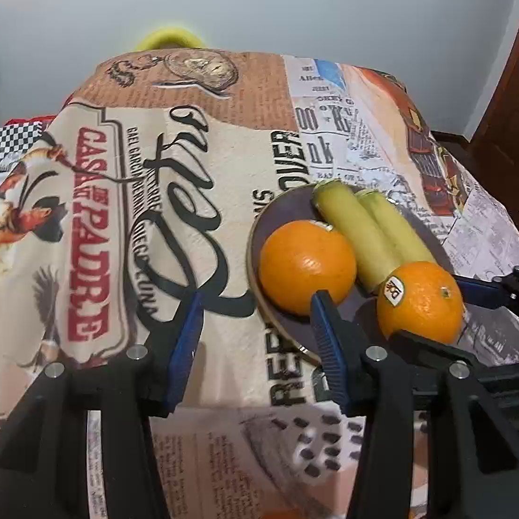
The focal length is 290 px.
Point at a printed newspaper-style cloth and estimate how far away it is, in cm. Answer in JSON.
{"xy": [133, 204], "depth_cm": 25.3}
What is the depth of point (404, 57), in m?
1.245
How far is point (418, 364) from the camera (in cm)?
12.0
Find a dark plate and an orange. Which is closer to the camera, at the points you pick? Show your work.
Dark plate: pixel (293, 204), depth: about 26.5 cm
Orange: pixel (305, 257), depth: about 17.5 cm
Depths: 17.5 < 26.5
Closer: orange
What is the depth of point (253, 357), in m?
0.180
